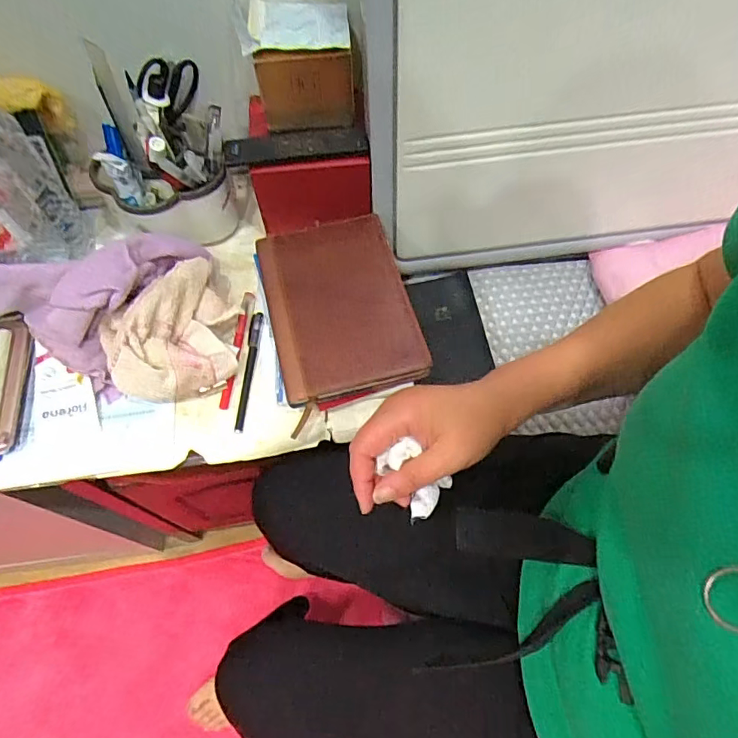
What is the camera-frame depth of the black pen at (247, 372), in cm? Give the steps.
Opposite edges: (258, 312), (237, 433)
Physical span parallel to the image plane ~ 13.1 cm
Span in the image = sqrt((258 - 237)**2 + (433 - 312)**2) = 123 px
Focal length ~ 490 px
Depth = focal length * physical span / span in the image = 490 * 13.1 / 123 = 52.2 cm
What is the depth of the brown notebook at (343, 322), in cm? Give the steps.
Opposite edges: (325, 224), (362, 391)
Physical span parallel to the image plane ~ 18.3 cm
Span in the image = sqrt((362 - 325)**2 + (391 - 224)**2) = 171 px
Depth = focal length * physical span / span in the image = 490 * 18.3 / 171 = 52.4 cm
